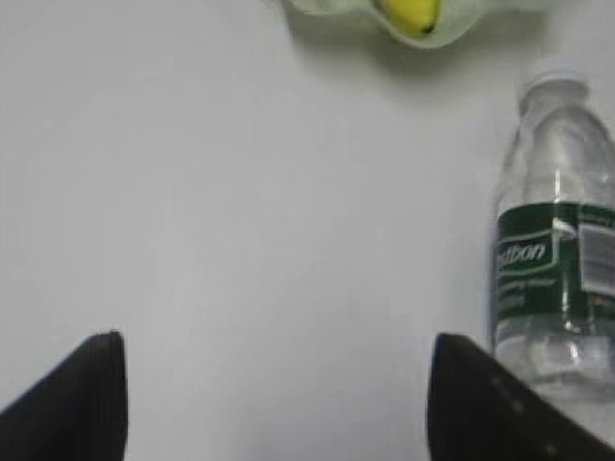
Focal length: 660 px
How far into the scene is the spot at (89, 200), counting from the camera?
Roughly 364 millimeters.
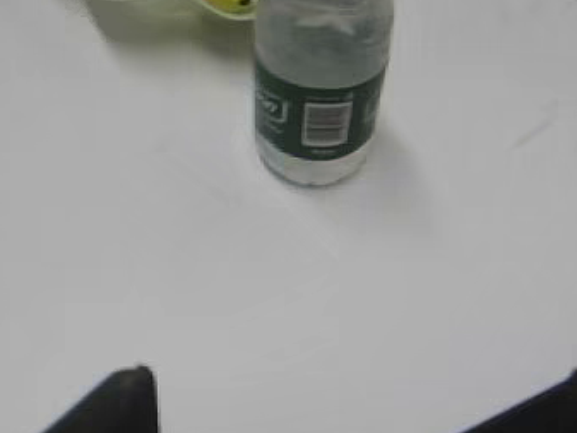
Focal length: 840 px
How far into the scene is the spot at (437, 7), counting from the camera?
Roughly 487 millimeters.
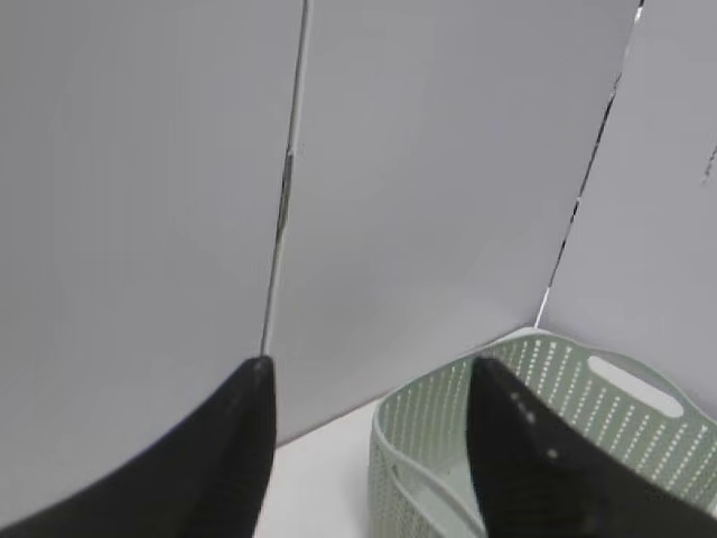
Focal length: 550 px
How far into the scene is the spot at (630, 318), counting from the camera?
Roughly 578 millimeters.
